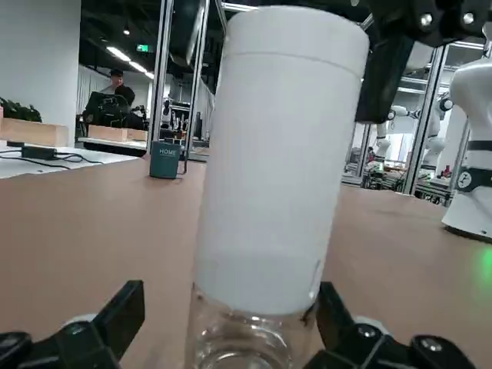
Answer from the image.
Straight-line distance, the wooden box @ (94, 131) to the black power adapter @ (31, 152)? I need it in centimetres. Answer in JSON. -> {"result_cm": 137.5}
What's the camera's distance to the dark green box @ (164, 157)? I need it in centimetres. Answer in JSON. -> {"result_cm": 82.0}
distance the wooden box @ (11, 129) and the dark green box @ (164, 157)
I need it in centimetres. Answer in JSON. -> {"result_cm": 87.1}
